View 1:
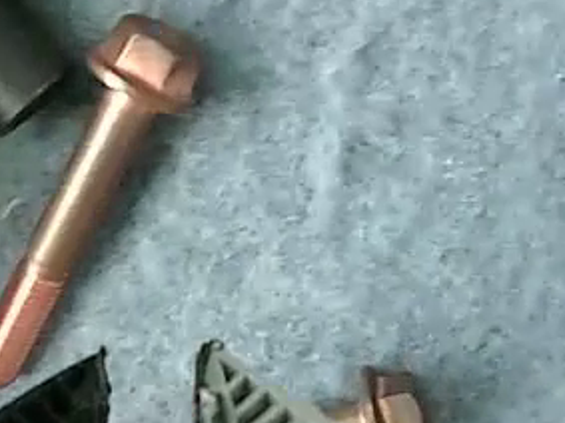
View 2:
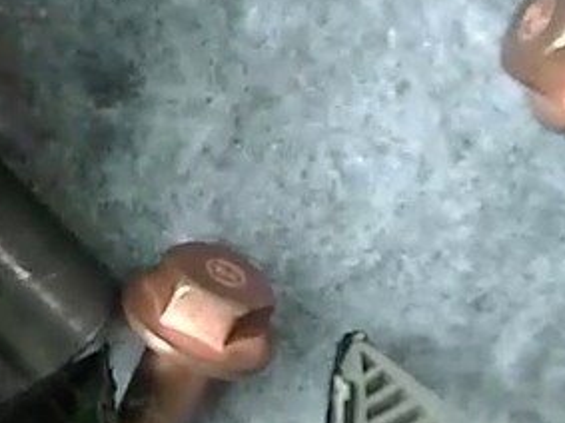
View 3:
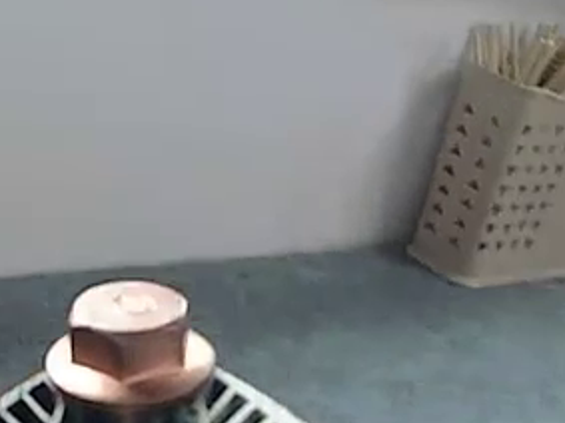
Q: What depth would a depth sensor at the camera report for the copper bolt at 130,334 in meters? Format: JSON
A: {"answer_m": 0.104}
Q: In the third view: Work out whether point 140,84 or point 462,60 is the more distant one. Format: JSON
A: {"answer": "point 462,60"}
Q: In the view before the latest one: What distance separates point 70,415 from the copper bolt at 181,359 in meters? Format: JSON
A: {"answer_m": 0.016}
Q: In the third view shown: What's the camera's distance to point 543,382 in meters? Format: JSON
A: {"answer_m": 0.598}
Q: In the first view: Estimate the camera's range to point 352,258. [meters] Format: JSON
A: {"answer_m": 0.164}
